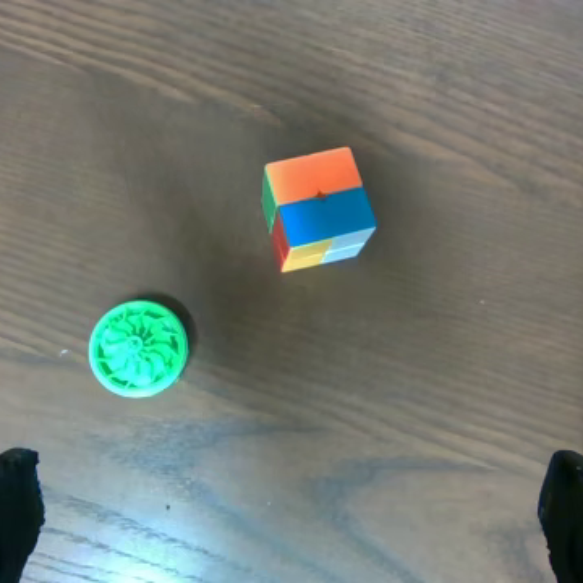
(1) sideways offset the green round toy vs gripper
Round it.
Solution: left 0.08m
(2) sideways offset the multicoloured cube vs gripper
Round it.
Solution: right 0.02m
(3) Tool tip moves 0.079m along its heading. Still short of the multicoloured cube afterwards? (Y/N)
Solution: Y
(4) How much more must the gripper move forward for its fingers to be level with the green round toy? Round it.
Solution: 0.17m
